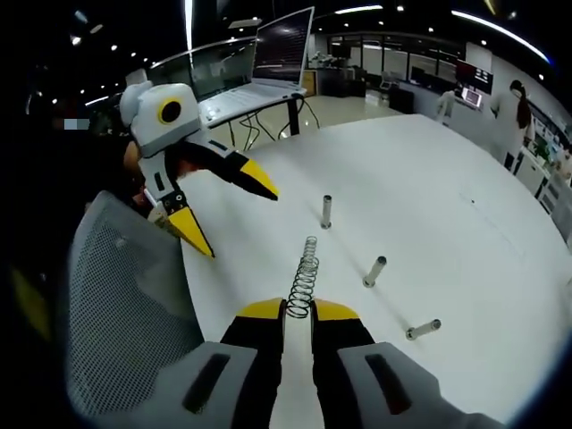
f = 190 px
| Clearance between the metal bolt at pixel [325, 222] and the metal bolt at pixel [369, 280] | 9.8 centimetres |
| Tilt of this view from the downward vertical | 44° |
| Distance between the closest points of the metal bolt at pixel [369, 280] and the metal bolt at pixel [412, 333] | 7.7 centimetres |
